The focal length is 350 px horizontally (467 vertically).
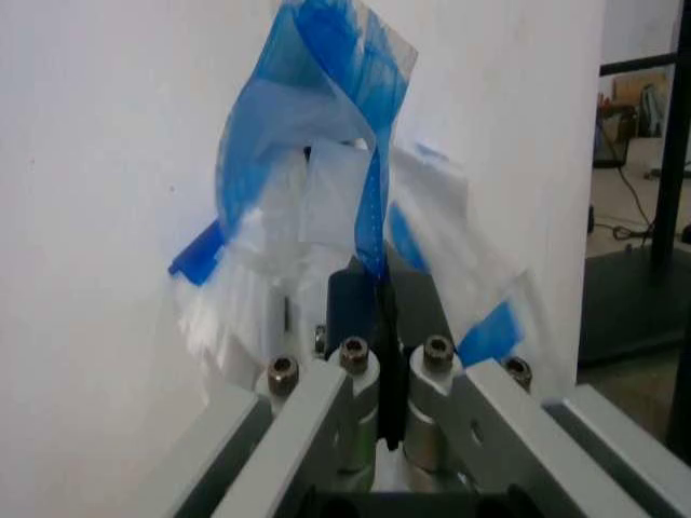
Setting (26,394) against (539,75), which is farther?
(539,75)

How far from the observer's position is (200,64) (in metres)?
0.286

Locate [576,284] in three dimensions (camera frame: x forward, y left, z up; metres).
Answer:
(0.619, -0.411, -0.031)

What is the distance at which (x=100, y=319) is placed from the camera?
0.282 meters

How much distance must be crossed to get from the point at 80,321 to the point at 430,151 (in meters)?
0.338

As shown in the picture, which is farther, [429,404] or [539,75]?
[539,75]

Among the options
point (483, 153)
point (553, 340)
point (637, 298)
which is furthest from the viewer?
point (637, 298)

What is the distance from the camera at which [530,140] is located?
0.499 m

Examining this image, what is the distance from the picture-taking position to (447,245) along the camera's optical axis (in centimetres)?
38.0

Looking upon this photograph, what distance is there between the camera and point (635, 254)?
128.1cm

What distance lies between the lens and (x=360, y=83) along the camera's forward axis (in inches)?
4.58

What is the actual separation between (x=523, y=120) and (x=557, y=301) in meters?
0.259

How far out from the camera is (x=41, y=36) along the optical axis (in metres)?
0.237

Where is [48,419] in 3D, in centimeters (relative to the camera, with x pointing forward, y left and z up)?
(27.6, 23.7, -9.5)

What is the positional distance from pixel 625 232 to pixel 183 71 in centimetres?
192.6

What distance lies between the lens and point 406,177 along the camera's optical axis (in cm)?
35.6

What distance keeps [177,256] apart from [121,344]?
78 millimetres

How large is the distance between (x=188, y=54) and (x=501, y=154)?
0.392 meters

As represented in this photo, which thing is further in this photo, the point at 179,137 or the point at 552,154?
the point at 552,154

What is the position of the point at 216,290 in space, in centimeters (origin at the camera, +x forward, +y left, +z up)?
(25.6, 9.4, -1.6)

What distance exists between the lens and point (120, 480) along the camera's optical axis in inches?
12.17

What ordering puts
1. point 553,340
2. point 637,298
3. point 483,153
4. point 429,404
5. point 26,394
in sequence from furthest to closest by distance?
point 637,298, point 553,340, point 483,153, point 26,394, point 429,404

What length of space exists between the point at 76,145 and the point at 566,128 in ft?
2.015
